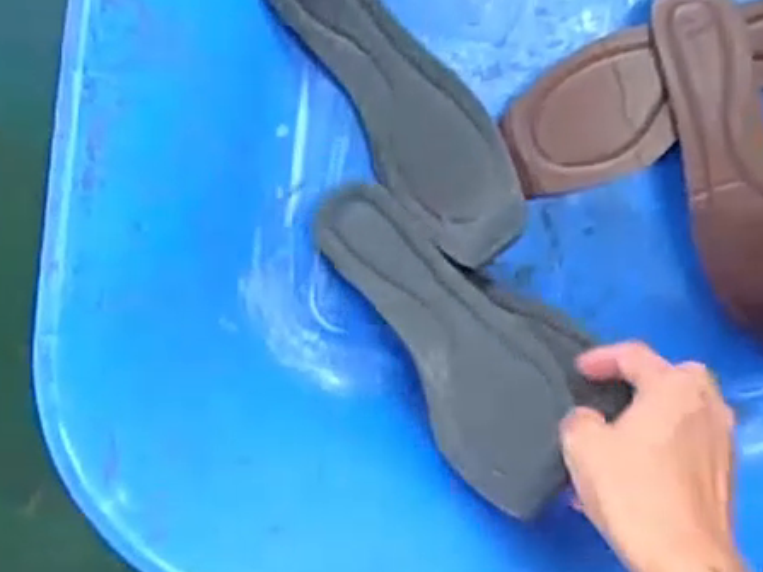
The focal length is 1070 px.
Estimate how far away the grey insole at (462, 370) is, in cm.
58.4
